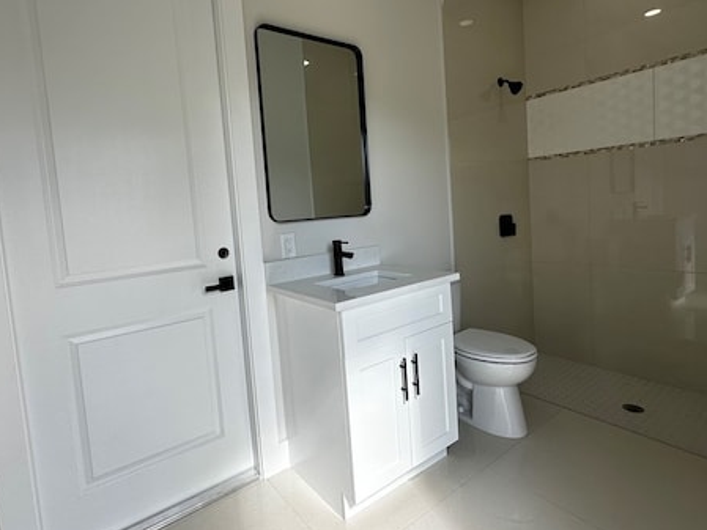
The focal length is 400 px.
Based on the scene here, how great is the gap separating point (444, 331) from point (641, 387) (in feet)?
4.81

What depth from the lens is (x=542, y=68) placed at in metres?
2.56

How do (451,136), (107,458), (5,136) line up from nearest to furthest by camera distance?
(5,136) → (107,458) → (451,136)

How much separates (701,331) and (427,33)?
2.18 meters

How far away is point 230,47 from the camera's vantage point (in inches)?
60.4

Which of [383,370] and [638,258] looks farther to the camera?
[638,258]

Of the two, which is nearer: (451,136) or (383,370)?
(383,370)

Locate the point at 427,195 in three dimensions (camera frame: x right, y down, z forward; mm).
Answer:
(418, -400, 2237)

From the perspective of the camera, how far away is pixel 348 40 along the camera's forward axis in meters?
1.86

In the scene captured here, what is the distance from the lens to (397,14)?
201 centimetres

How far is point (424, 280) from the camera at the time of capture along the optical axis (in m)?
1.64

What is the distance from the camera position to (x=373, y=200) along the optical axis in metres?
2.02

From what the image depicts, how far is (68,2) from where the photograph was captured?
1276 millimetres

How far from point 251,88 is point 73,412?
4.43 ft

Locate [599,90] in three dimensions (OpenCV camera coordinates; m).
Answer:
(1.47, -1.05, 2.32)

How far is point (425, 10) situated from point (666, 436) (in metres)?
2.44

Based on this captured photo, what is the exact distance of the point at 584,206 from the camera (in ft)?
8.26

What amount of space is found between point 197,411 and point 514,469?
4.37 feet

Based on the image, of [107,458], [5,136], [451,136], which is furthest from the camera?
[451,136]

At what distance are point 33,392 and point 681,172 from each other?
302 cm

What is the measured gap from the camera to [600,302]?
8.38 ft

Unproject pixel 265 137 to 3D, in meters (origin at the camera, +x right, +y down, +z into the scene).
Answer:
(-0.37, -0.55, 1.69)

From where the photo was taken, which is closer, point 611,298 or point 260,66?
point 260,66
